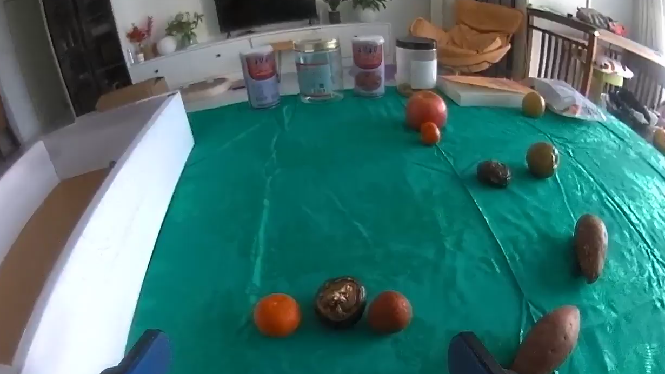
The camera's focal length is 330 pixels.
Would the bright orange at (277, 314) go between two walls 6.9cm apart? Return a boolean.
True
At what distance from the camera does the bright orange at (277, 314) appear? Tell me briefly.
The bright orange at (277, 314) sits 23.8cm from the camera.
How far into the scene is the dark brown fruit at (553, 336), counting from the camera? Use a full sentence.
Relative to the camera, the dark brown fruit at (553, 336) sits at a depth of 17.6cm.
